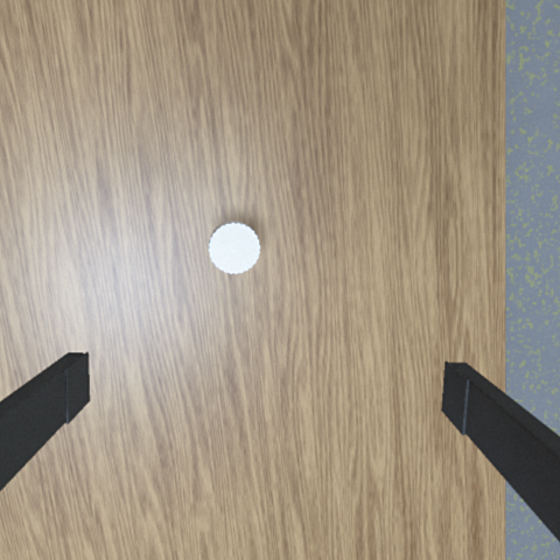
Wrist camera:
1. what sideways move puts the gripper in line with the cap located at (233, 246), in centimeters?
left by 2.2 cm
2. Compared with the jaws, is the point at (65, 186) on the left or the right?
left
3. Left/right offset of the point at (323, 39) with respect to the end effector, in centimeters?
right by 3.8 cm
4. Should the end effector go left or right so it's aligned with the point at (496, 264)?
right
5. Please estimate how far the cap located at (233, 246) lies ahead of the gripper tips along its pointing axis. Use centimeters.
19.4 cm
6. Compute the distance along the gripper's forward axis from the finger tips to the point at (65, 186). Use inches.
8.0 in
